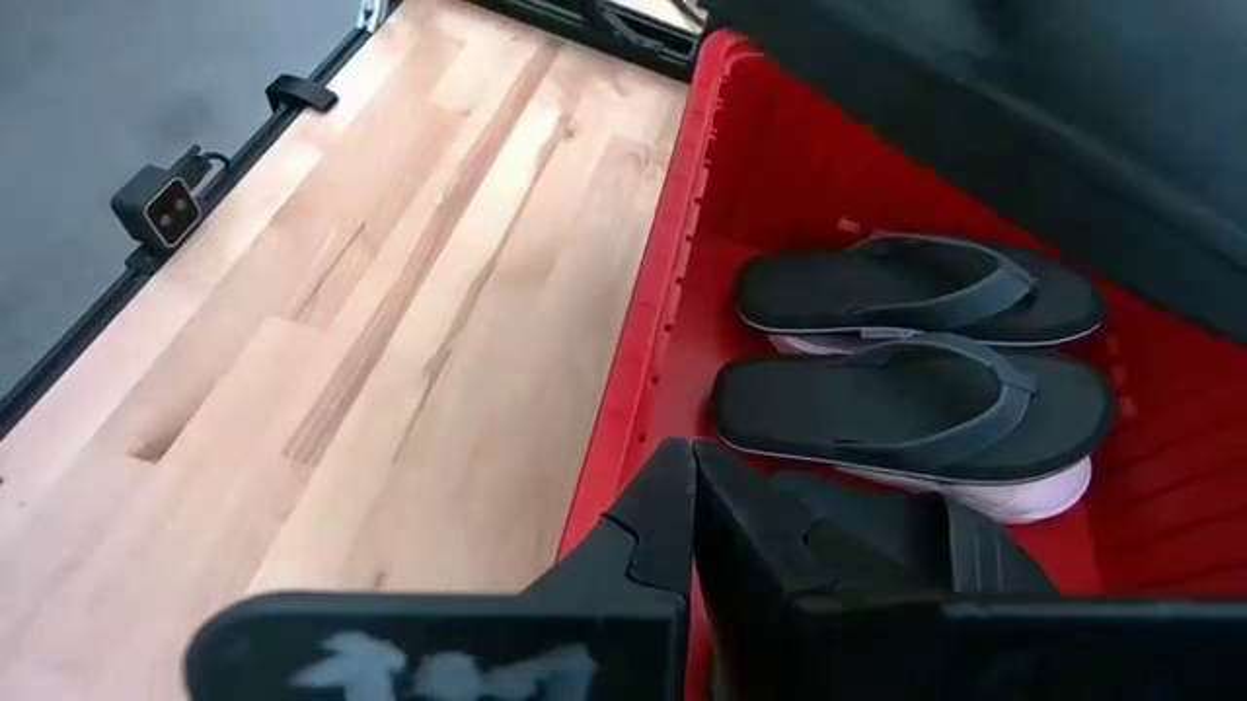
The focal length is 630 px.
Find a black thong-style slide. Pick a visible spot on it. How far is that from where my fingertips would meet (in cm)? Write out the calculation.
Where the fingertips would meet: pixel (687, 463), depth ≈ 10.9 cm
Black thong-style slide: pixel (903, 285), depth ≈ 50.3 cm
Ahead = object depth − fingertip depth = 50.3 − 10.9 = 39.4 cm
Right of the fingertips ≈ 21.2 cm
Down from the fingertips ≈ -7.5 cm
Straight-line distance = √(ahead² + right² + down²) = √(39.4² + 21.2² + (-7.5)²) = 45.4 cm
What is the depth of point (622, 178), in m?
0.640
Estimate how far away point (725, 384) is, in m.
0.499
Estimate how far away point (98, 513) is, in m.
0.392
